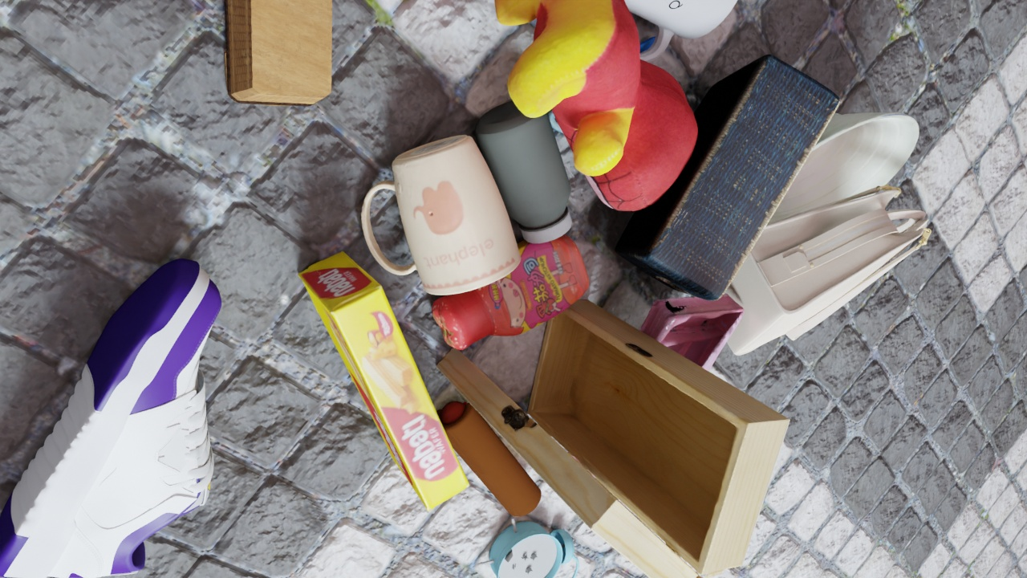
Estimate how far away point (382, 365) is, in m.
0.559
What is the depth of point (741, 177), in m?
0.596
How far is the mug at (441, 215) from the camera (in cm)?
56.5
